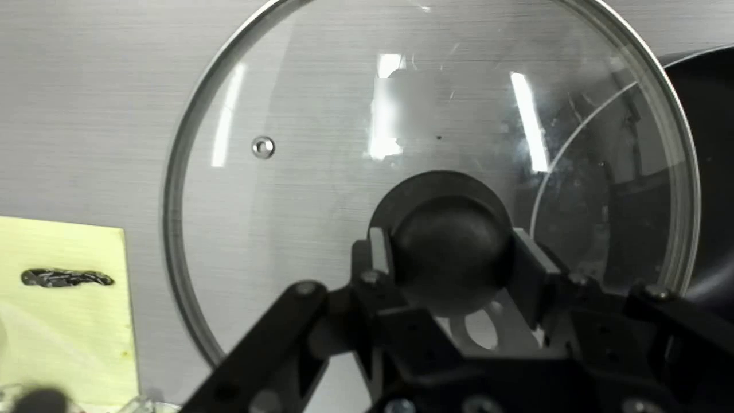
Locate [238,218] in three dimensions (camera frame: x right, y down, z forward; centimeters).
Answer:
(-6.9, 0.5, 22.2)

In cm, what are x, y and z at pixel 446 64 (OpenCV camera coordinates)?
(3.8, -7.2, 20.9)

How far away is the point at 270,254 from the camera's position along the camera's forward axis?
0.740ft

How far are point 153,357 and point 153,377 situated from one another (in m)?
0.030

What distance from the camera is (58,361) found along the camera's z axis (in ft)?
1.779

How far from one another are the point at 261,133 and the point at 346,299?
0.122m

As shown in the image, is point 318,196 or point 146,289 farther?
point 146,289

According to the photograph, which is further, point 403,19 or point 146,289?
point 146,289

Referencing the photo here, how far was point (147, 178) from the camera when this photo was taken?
0.472 m

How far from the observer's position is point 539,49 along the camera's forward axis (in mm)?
207

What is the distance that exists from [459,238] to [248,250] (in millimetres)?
120

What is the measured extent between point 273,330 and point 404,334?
0.032 metres

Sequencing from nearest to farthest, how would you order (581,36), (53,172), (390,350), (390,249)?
(390,350)
(390,249)
(581,36)
(53,172)

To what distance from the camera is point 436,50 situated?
208 mm

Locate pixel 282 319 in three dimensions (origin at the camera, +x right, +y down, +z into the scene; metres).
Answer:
(-0.022, 0.028, 0.105)

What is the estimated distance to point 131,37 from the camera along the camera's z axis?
0.437m

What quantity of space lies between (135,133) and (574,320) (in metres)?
0.485

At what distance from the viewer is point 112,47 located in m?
0.444

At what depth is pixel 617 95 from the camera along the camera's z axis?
0.207 meters

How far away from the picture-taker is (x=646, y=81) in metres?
0.203

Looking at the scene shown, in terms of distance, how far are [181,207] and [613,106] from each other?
224 mm

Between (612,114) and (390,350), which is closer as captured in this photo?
(390,350)

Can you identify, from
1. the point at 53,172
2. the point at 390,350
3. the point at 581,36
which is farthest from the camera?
the point at 53,172
